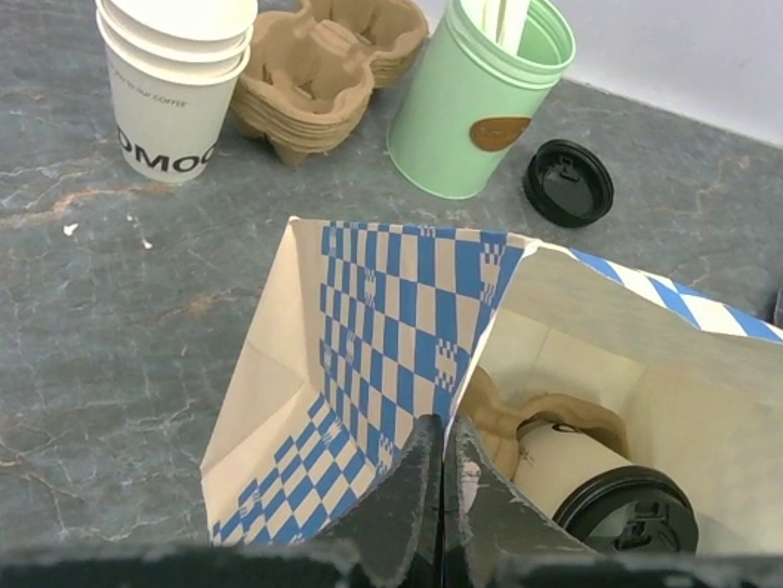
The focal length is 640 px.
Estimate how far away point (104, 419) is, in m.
0.380
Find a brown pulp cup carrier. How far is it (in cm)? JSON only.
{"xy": [335, 51], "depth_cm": 51.3}
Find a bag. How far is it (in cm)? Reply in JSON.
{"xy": [330, 376], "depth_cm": 24.5}
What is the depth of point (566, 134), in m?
0.722
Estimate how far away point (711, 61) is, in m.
0.820
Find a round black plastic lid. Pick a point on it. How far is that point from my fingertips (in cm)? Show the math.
Where the fingertips would meet: at (444, 430), depth ≈ 14.9 cm
Round black plastic lid: at (566, 181), depth ≈ 64.8 cm
Forward = object depth - fingertip depth = 64.8 - 14.9 = 49.9 cm
Right of the fingertips ≈ 11.7 cm
Down from the fingertips ≈ -19.0 cm
Straight-line distance = √(forward² + right² + down²) = √(49.9² + 11.7² + (-19.0)²) = 54.7 cm
